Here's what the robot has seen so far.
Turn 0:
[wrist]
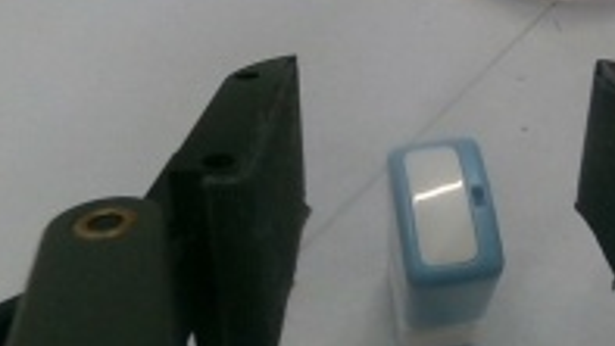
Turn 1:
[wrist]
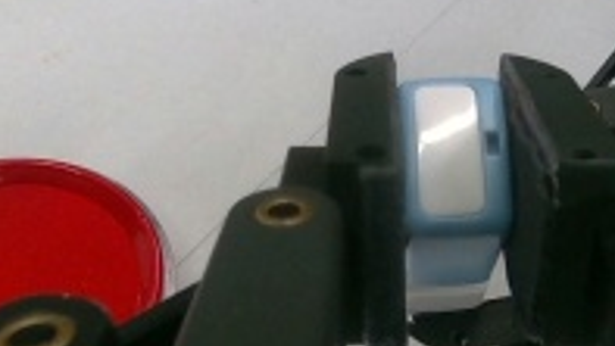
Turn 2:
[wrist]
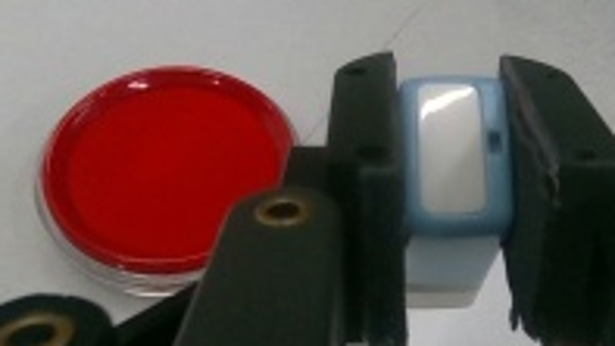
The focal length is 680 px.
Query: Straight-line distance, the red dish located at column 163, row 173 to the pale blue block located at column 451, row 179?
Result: 131 millimeters
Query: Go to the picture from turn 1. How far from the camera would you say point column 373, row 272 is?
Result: 89 millimeters
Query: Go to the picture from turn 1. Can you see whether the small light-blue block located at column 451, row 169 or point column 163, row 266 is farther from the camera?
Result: point column 163, row 266
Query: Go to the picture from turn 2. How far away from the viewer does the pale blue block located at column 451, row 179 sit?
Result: 99 millimeters
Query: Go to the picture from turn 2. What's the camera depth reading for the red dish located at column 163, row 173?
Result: 214 millimeters
